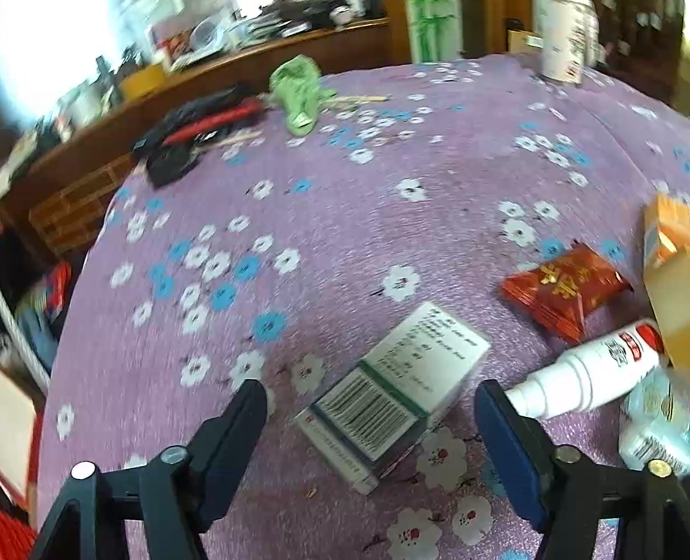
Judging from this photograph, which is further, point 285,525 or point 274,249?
point 274,249

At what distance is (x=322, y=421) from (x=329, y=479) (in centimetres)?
3.8

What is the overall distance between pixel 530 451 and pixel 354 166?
0.900 feet

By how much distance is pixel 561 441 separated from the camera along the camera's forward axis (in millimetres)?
117

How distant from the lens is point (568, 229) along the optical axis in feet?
0.67

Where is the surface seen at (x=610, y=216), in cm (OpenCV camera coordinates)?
(20.4, -5.2, 20.4)

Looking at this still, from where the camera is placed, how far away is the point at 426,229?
0.736 feet

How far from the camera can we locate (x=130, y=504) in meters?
0.05

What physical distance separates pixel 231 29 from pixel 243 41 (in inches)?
1.68

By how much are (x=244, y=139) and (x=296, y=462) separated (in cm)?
38.7

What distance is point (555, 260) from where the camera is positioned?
0.15 meters

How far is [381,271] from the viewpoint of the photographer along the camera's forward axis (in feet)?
0.68

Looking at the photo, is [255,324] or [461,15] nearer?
[255,324]

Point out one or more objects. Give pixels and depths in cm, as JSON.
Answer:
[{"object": "paper cup", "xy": [563, 34], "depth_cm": 35.0}, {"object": "white medicine box", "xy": [396, 397], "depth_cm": 11.8}, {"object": "purple flowered tablecloth", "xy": [373, 213], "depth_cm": 24.6}, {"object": "green cloth", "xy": [298, 90], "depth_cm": 40.1}]

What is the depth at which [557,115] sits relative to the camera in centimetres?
33.2

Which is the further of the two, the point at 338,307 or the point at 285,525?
the point at 338,307

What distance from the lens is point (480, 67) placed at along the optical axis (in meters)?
0.50

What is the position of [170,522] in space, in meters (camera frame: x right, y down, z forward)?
(-0.036, 0.047, 0.049)
